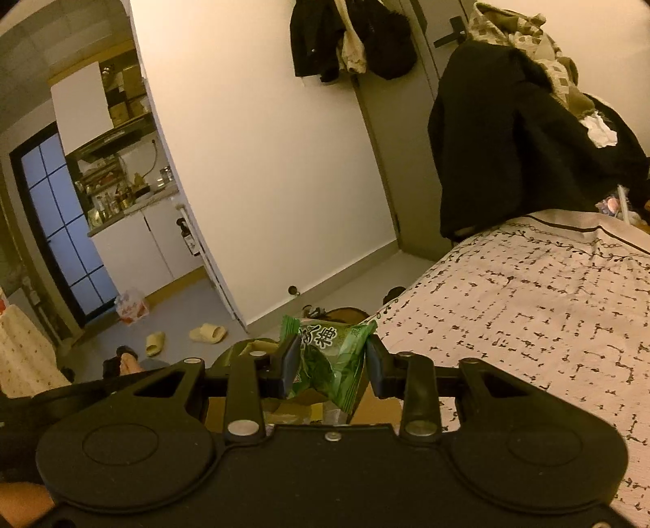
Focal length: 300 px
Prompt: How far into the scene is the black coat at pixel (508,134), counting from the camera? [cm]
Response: Approximately 39.3 cm.

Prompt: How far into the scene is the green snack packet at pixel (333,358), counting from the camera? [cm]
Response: Approximately 12.6 cm.

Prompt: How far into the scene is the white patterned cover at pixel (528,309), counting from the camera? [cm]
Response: Approximately 31.9 cm.

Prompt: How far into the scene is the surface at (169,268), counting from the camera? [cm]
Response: Approximately 215.8 cm.

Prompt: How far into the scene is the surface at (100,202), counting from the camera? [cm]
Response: Approximately 203.9 cm.

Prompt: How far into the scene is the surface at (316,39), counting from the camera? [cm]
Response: Approximately 91.4 cm.

